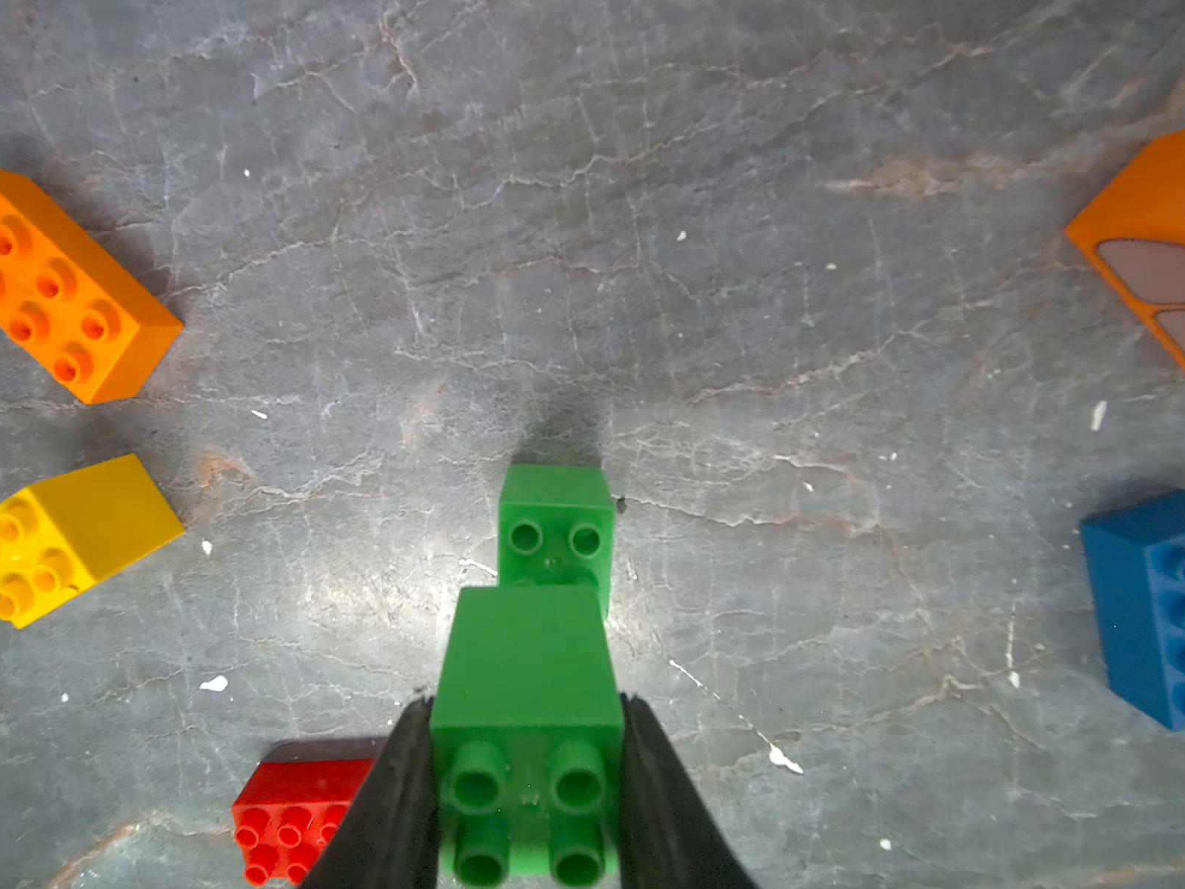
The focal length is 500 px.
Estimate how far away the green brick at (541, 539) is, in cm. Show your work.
Actual size ≈ 3.0 cm
Edges: (499, 537), (612, 543)
Size in the image = √((612 - 499)² + (543 - 537)²) = 113 px
Depth = focal length · actual size / size in the image = 500 · 3.0 / 113 = 13.3 cm
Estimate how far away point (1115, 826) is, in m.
0.188
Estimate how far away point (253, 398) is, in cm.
17.0
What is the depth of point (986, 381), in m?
0.158
